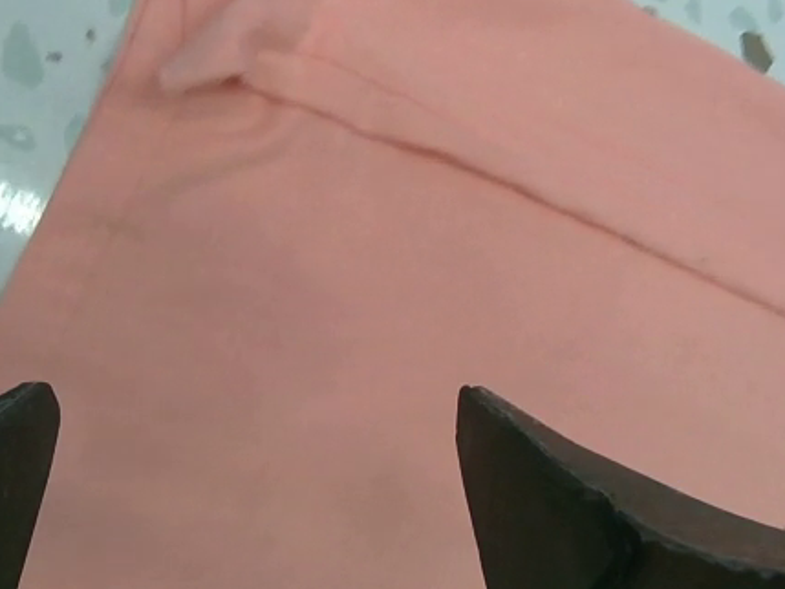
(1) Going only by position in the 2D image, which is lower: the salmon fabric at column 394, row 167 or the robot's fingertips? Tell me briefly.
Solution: In the 2D image, the robot's fingertips appear lower than the salmon fabric at column 394, row 167.
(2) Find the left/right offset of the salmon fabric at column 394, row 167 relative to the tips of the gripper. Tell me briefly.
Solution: Close to 4.9 centimeters to the right.
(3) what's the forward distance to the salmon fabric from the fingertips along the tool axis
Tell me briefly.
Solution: Estimated 14.0 centimeters.
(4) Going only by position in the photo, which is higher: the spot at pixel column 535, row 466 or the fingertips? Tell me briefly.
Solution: The fingertips are higher in the photo.
